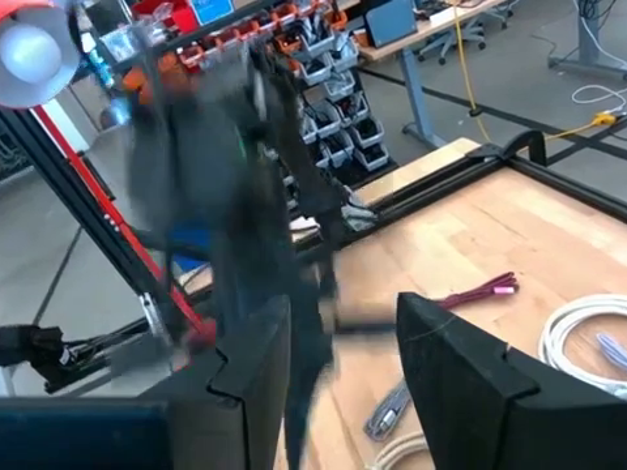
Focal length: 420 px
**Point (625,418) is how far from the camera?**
1.6 in

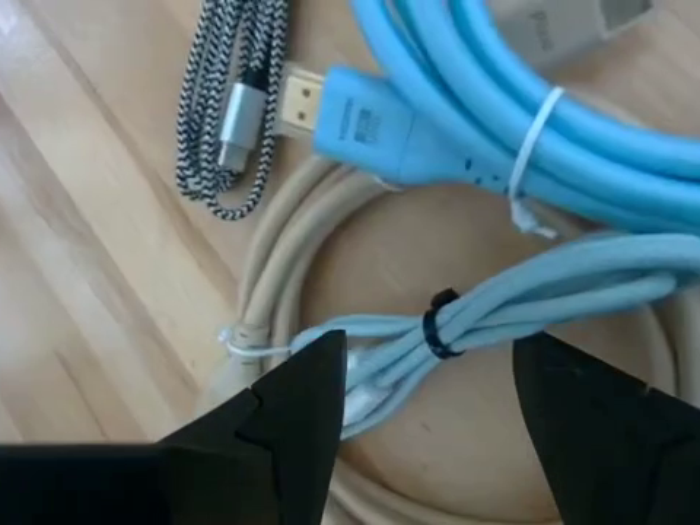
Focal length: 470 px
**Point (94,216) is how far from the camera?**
8.1 in

